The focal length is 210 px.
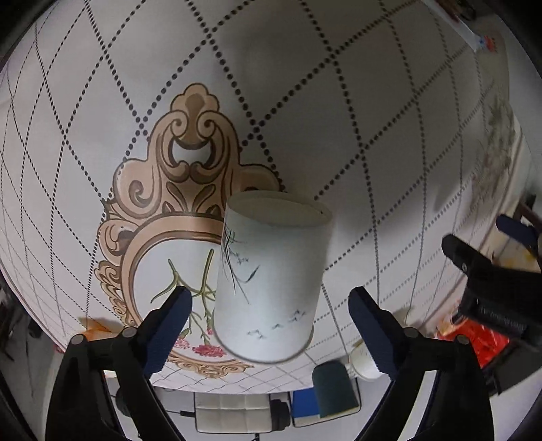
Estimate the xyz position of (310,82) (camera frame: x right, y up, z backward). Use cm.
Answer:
(1.9, 6.8, -7.7)

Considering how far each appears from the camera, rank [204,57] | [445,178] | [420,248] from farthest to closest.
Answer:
[420,248] → [445,178] → [204,57]

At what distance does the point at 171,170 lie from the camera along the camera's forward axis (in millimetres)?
92

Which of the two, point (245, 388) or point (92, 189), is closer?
point (92, 189)

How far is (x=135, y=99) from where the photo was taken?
69mm

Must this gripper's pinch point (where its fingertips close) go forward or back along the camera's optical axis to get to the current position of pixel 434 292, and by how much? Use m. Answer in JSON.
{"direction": "forward", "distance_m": 0.083}

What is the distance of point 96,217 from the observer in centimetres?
9.7

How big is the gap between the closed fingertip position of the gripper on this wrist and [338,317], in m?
0.103

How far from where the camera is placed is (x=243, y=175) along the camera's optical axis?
10.0 centimetres

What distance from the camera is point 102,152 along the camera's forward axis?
0.079m

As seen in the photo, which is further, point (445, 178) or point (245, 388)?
point (245, 388)

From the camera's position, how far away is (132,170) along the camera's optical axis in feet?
0.288

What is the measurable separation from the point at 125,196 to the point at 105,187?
0.049 ft

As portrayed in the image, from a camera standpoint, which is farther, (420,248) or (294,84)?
(420,248)

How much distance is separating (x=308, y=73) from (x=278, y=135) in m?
0.035

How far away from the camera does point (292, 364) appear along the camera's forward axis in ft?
0.824

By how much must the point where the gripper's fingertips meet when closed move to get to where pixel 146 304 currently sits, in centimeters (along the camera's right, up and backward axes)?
(-10.3, -2.5, -1.4)

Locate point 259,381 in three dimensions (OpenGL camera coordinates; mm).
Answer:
(-17, -259, -288)

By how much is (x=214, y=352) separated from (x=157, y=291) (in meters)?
0.112

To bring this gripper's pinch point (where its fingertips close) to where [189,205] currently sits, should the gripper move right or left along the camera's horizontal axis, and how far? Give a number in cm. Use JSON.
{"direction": "left", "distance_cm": 4.4}

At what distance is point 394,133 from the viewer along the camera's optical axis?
9.3cm

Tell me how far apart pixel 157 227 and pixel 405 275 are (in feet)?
0.697

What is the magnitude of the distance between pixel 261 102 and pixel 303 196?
5.3cm

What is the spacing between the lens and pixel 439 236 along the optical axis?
14.7 cm

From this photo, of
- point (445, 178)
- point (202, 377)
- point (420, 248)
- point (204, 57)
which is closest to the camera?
point (204, 57)

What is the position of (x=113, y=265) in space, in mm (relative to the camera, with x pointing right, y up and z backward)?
(-114, -25, -119)

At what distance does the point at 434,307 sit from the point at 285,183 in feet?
1.093
